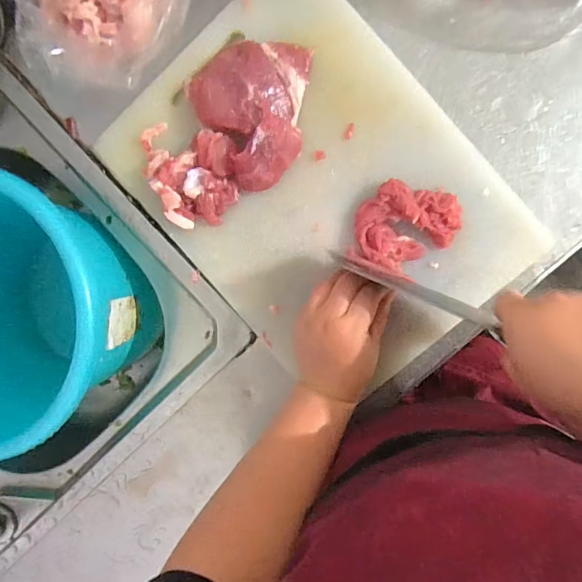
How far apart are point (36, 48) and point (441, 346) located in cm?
46.4

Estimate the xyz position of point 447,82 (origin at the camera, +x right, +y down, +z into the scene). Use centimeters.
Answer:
(15.1, -20.3, 42.8)

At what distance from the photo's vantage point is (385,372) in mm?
446

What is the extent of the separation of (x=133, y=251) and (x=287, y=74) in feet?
0.81

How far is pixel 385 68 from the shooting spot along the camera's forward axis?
1.359 ft

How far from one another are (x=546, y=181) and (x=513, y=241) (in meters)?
0.07

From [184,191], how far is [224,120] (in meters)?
0.08

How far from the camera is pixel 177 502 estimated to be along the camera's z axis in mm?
505

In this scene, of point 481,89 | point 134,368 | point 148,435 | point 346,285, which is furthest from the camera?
point 134,368

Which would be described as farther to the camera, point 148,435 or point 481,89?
point 148,435

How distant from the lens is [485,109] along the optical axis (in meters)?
0.42

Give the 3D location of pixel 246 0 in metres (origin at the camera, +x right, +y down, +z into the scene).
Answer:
(-0.042, -0.277, 0.423)

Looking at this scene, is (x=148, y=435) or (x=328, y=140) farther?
(x=148, y=435)

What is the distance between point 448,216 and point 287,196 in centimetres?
15.5

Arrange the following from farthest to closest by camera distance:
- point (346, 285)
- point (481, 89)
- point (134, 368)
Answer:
point (134, 368)
point (481, 89)
point (346, 285)

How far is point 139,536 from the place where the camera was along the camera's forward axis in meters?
0.51

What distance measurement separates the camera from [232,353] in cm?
46.8

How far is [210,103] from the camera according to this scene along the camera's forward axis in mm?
412

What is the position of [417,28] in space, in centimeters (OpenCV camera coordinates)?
(11.9, -24.7, 41.7)

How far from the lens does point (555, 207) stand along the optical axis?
0.43 meters

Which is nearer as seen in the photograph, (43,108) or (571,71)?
(571,71)

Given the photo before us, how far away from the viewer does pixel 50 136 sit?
473 millimetres

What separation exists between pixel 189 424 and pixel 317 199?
0.919 feet
